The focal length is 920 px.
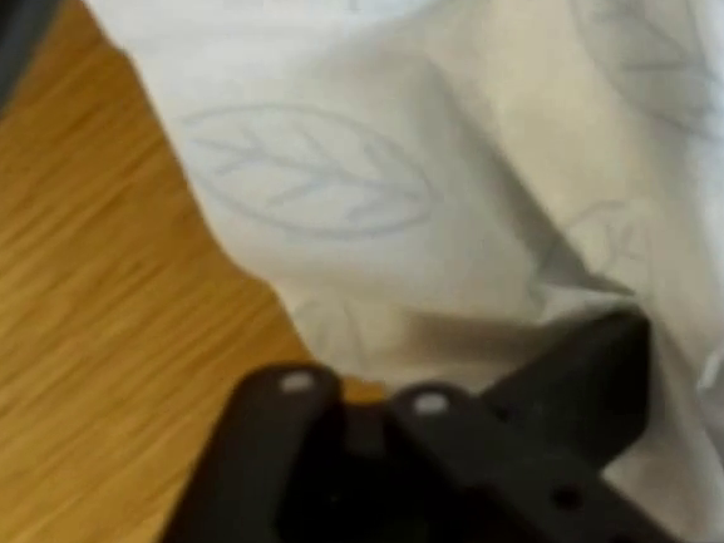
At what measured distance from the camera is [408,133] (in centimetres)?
14.8

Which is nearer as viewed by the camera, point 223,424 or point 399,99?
point 223,424

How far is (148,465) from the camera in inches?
6.48

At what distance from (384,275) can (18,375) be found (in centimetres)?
6.3

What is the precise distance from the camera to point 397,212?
14.8 cm

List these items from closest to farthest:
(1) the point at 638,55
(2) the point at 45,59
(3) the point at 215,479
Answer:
(3) the point at 215,479
(1) the point at 638,55
(2) the point at 45,59

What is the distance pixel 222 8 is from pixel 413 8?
2.9 centimetres

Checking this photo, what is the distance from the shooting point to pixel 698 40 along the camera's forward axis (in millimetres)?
132

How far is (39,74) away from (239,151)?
36 millimetres

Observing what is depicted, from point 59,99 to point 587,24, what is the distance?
0.281 feet

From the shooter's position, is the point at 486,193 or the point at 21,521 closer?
the point at 486,193

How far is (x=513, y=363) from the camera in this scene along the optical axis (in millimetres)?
149

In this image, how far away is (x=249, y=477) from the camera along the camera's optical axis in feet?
0.347

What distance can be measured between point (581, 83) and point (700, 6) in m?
0.022

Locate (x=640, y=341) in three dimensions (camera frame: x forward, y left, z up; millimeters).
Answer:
(138, -43, -11)

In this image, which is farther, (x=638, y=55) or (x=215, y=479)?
(x=638, y=55)

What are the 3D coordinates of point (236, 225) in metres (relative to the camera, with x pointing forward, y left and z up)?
(0.150, 0.019, 0.007)

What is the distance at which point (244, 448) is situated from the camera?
0.111 m

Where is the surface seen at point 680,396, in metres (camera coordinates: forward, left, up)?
(0.140, -0.050, -0.020)

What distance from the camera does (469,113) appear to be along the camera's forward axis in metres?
0.148

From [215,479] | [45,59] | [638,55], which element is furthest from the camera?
[45,59]

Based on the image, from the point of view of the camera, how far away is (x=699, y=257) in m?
0.135

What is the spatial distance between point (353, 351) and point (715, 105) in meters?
0.070
